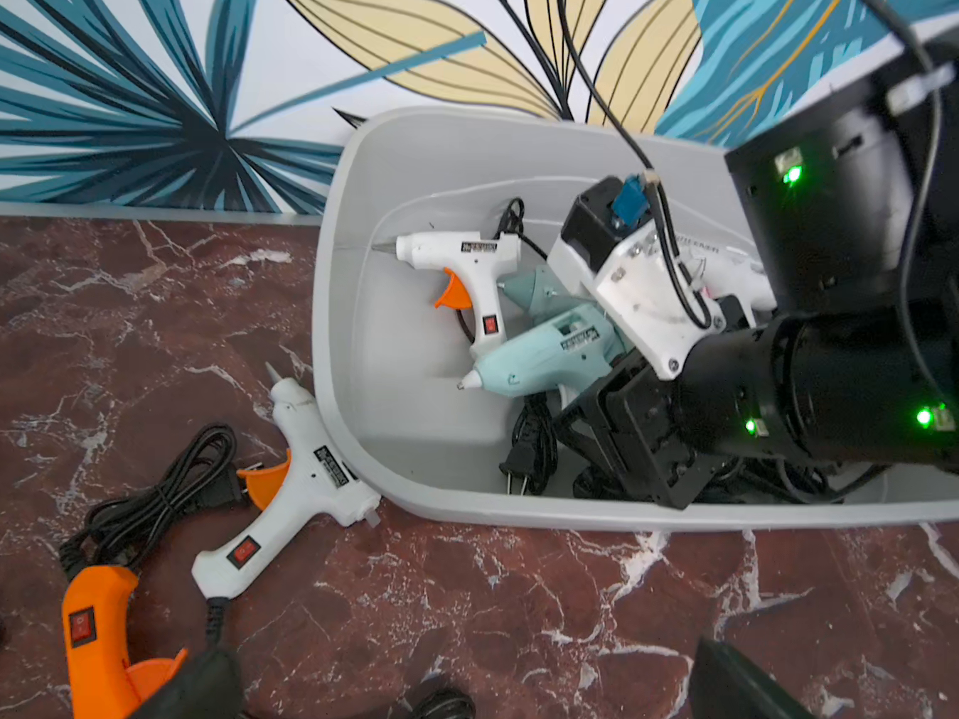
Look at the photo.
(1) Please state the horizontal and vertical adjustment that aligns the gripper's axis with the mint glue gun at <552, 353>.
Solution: Right 6.0cm and down 3.7cm.
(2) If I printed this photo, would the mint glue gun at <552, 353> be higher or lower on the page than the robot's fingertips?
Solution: Higher.
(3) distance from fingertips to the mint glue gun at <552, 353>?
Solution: ~24.9cm.
